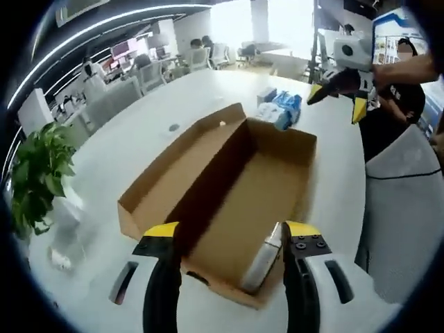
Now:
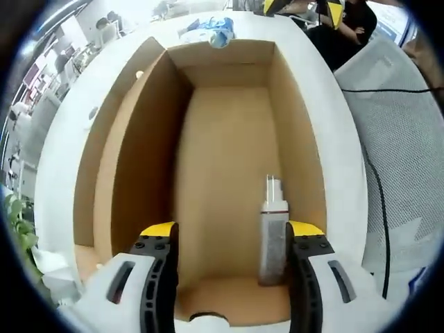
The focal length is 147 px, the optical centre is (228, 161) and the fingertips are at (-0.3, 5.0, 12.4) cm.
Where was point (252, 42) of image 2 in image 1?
[302, 134]
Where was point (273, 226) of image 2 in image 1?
[267, 252]
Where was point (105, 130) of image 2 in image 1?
[180, 149]
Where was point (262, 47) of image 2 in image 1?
[308, 138]
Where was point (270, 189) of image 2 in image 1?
[275, 231]
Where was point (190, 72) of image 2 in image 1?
[257, 139]
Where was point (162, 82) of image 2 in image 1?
[237, 142]
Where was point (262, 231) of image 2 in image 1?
[259, 253]
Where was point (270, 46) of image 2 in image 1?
[313, 139]
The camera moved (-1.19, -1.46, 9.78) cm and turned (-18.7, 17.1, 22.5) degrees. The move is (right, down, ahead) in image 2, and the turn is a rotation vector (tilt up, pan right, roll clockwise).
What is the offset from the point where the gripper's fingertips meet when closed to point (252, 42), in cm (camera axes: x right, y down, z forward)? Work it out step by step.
Match in image 1: (302, 134)
Lens distortion: too large to triangulate
Estimated depth ≈ 14.5 cm
Right of the camera ≈ 3.2 cm
Down from the camera ≈ -15.7 cm
From the fingertips = (right, down, depth) - fingertips = (3.2, -15.7, 14.5) - (-0.3, 5.0, 12.4) = (3.5, -20.7, 2.1) cm
Between the fingers? no
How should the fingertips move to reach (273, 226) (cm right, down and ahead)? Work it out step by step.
Match in image 1: (267, 252)
Lens distortion: too large to triangulate
Estimated depth ≈ 12.9 cm
Right of the camera ≈ 4.4 cm
Down from the camera ≈ 6.3 cm
From the fingertips = (right, down, depth) - fingertips = (4.4, 6.3, 12.9) - (-0.3, 5.0, 12.4) = (4.7, 1.3, 0.5) cm
Between the fingers? maybe
